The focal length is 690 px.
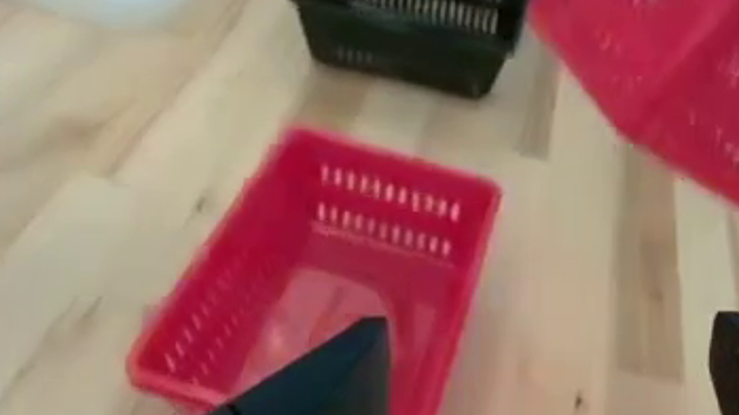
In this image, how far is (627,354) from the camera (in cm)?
35.3

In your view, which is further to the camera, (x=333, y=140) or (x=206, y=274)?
(x=333, y=140)

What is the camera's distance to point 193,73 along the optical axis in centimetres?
49.1

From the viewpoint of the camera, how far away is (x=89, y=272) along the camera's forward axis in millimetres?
373

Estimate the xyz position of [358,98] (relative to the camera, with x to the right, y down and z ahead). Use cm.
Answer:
(-0.5, -7.6, 48.8)

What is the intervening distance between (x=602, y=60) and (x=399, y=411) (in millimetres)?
183

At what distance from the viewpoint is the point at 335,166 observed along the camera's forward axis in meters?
0.364

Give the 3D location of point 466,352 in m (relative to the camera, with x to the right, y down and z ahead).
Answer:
(0.051, 0.075, 0.350)

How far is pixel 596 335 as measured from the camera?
0.360 metres

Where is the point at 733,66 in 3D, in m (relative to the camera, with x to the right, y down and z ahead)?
(0.107, -0.042, 0.188)

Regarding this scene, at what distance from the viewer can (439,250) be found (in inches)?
14.69

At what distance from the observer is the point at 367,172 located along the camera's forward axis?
14.16 inches

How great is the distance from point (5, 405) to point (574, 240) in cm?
30.1

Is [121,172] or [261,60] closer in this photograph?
[121,172]

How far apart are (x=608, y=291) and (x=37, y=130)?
349 mm

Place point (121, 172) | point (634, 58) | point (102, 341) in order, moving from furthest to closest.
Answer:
point (121, 172), point (102, 341), point (634, 58)

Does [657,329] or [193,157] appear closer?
[657,329]

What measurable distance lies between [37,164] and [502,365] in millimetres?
284

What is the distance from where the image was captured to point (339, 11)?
0.467 metres

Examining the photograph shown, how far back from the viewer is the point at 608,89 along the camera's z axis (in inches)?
8.55

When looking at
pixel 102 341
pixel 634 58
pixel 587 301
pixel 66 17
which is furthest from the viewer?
pixel 66 17

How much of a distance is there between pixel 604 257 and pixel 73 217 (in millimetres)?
299

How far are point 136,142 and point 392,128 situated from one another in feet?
0.515
